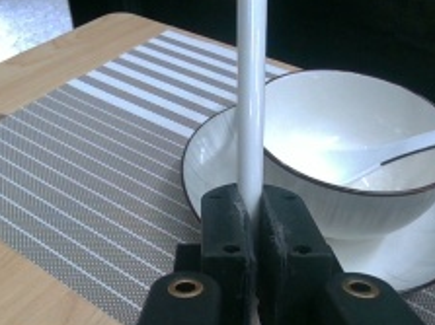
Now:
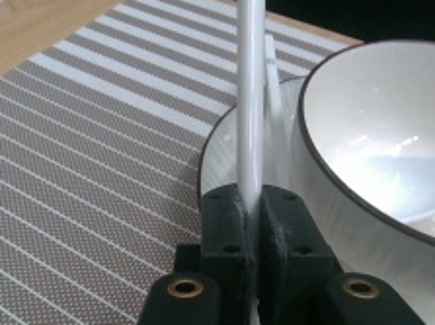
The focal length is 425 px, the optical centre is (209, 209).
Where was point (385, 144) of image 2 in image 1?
[317, 141]
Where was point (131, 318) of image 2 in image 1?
[129, 252]
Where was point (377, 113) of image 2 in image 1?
[311, 119]
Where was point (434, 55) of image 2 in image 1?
[350, 79]
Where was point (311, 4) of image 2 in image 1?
[315, 53]
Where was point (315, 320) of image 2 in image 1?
on the gripper
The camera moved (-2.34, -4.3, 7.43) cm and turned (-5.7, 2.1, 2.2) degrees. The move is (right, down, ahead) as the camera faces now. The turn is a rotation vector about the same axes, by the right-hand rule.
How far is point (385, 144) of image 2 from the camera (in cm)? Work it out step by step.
Match in image 1: (317, 141)
Lens distortion: small
With the camera's turn undone = (317, 141) rotated by (5.7, -2.1, -2.2) degrees = (299, 94)
Shift in x = 299 - 385 = -86 px
Pixels from centre = 299 - 209 = 90 px
Depth = (focal length * move right - pixels from centre * move ahead) / shift = (425 * (-2.34) - 90 * 7.43) / (-86) = (-994.5 - 668.7) / (-86) = -1663.2 / (-86) = 19.3 cm
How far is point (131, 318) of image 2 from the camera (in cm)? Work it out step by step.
Match in image 1: (129, 252)
Lens distortion: small
With the camera's turn undone = (129, 252) rotated by (5.7, -2.1, -2.2) degrees = (114, 213)
Shift in y = 213 - 318 = -105 px
Pixels from centre = 213 - 209 = 4 px
Depth = (focal length * move down - pixels from centre * move ahead) / shift = (425 * (-4.3) - 4 * 7.43) / (-105) = (-1827.5 - 29.72) / (-105) = -1857.22 / (-105) = 17.7 cm
